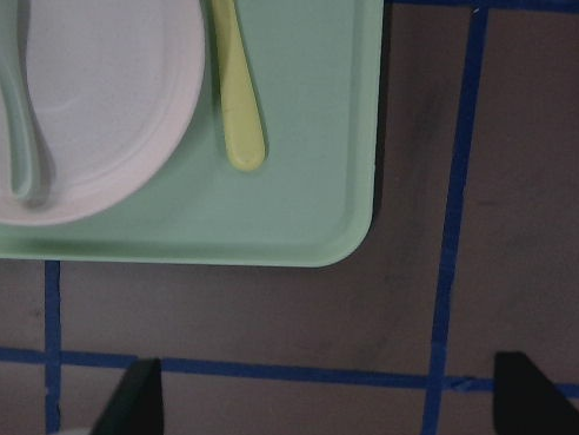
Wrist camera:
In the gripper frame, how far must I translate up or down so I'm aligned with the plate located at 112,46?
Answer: 11.2 cm up.
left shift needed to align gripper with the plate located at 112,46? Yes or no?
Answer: Yes.
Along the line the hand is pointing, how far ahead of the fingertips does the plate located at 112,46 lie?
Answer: 15.6 cm.
